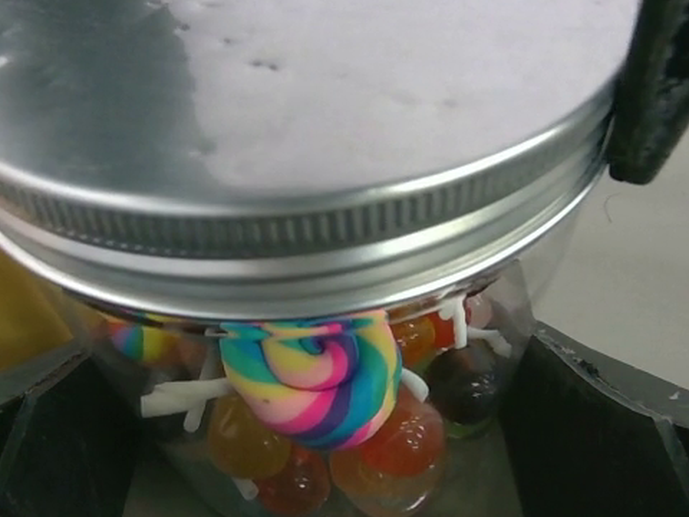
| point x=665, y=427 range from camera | 2.9 in |
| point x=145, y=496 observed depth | 4.9 in |
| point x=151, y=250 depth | 2.0 in |
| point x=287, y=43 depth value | 2.3 in |
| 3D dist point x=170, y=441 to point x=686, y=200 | 7.1 in |
